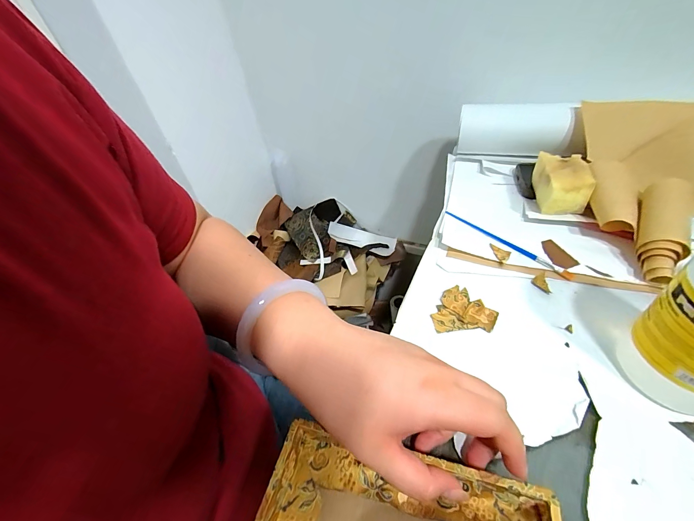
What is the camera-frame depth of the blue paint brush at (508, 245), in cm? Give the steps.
Edges: (445, 213), (571, 277)
Real span across the line of sight ~ 16.5 cm
Span in the image = sqrt((571 - 445)**2 + (277 - 213)**2) = 141 px
Focal length ~ 320 px
Distance = focal length * real span / span in the image = 320 * 16.5 / 141 = 37.4 cm
